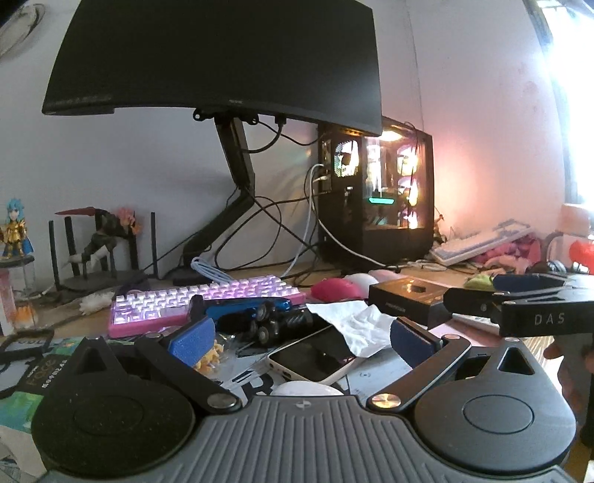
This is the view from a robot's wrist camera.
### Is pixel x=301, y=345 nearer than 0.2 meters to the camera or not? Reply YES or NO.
NO

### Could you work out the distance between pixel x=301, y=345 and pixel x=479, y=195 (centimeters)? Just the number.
98.0

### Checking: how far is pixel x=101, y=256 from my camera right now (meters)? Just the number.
0.487

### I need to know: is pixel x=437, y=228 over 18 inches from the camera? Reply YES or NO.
YES

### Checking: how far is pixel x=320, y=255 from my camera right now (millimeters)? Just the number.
854

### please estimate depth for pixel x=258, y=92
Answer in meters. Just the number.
0.379

